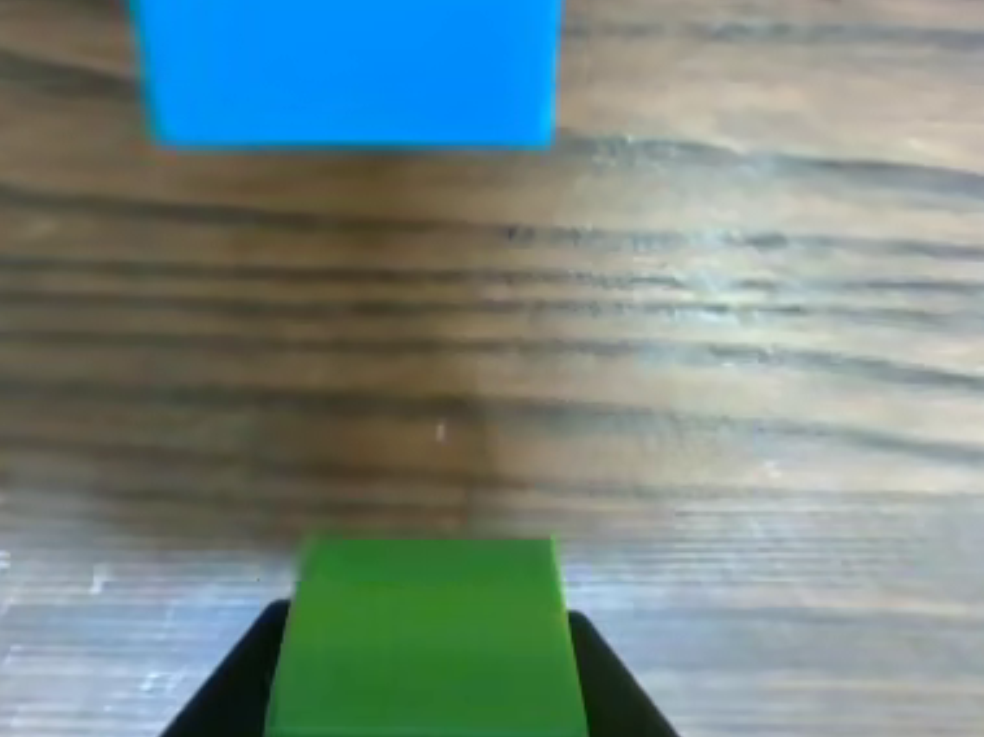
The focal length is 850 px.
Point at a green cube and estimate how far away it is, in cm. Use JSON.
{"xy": [429, 720], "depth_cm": 7.0}
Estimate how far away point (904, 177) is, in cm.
8.6
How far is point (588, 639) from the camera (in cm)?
8.3
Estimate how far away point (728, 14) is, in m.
0.077
